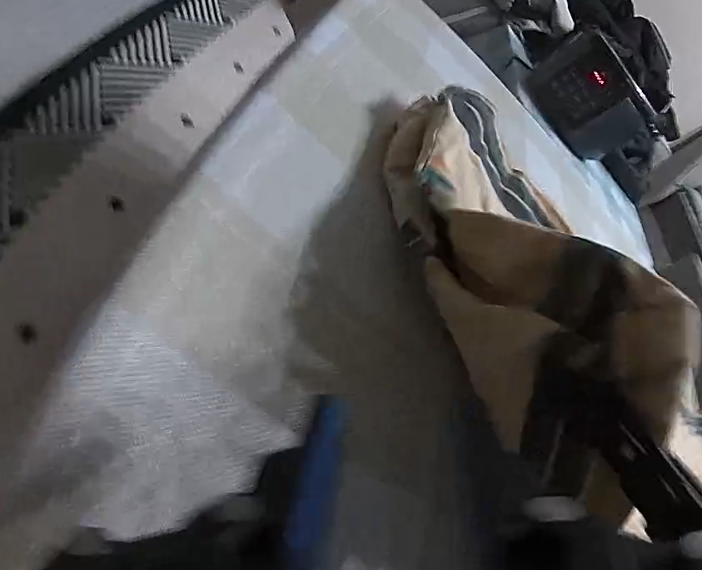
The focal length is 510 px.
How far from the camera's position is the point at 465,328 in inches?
9.81

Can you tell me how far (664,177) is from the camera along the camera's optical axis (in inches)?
103.94

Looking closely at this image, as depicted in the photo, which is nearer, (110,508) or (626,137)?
(110,508)

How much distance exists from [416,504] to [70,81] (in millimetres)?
921

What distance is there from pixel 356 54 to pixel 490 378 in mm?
283

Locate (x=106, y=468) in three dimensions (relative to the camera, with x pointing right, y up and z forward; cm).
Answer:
(-7.6, -5.6, 13.7)

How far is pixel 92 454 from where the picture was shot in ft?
0.448

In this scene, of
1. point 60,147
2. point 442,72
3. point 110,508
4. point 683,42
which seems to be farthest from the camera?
point 683,42

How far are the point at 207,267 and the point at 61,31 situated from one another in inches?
38.01

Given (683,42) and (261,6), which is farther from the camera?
(683,42)

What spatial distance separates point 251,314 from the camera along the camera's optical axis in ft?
0.670

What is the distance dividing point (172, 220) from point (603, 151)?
1.347m

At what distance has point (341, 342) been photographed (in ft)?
0.767

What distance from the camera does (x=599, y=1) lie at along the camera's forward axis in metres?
1.897

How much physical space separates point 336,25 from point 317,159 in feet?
0.587

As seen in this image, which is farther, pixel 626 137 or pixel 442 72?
pixel 626 137

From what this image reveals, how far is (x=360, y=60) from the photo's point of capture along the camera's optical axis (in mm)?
384

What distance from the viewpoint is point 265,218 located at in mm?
236

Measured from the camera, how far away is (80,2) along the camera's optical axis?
887mm

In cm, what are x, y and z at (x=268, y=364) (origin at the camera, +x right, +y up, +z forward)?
(-3.3, -3.1, 20.0)

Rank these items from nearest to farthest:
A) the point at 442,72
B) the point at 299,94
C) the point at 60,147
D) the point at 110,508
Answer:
the point at 110,508
the point at 299,94
the point at 442,72
the point at 60,147

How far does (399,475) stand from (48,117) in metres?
0.828

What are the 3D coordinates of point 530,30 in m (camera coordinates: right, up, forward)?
(0.613, 0.902, 1.563)
